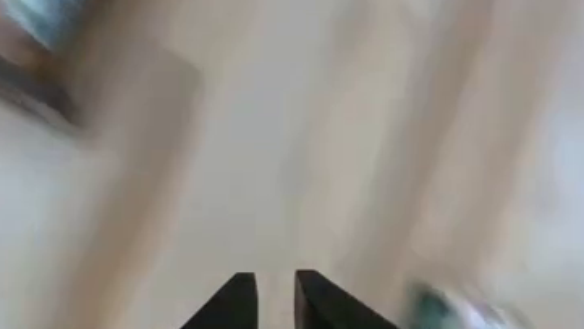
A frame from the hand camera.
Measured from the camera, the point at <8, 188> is 20.9 cm away.
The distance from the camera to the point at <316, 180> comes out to 26.1 cm.
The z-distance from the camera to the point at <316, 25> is 26.7 cm.
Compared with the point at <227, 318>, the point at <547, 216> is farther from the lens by 23.1 cm.
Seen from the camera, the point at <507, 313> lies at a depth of 29.6 cm.
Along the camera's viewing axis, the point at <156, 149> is 23.3 cm out.
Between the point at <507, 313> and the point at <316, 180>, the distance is 13.4 cm.
